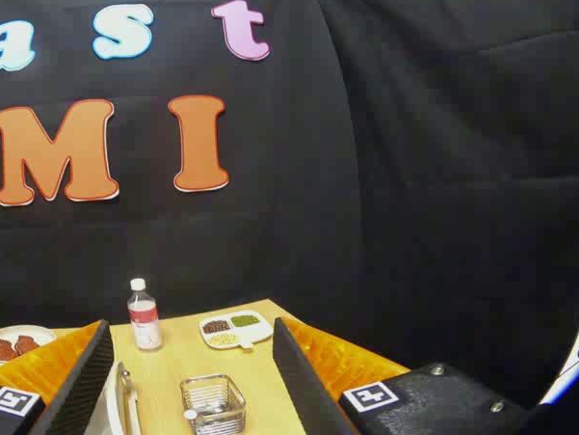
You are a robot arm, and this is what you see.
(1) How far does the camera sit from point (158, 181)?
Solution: about 0.765 m
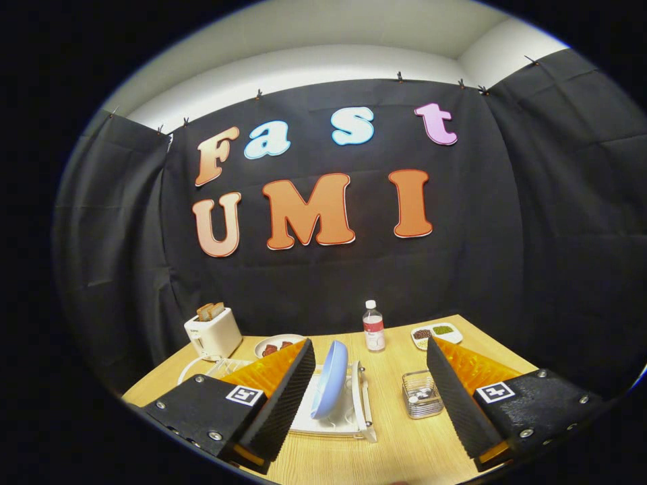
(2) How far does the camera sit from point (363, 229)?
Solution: about 0.814 m
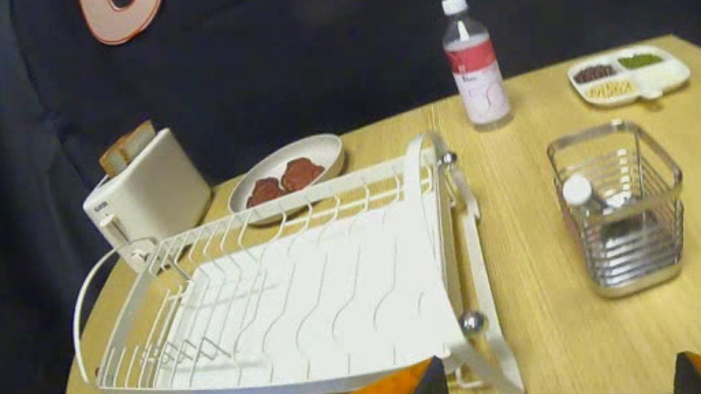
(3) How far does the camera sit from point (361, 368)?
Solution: about 0.333 m
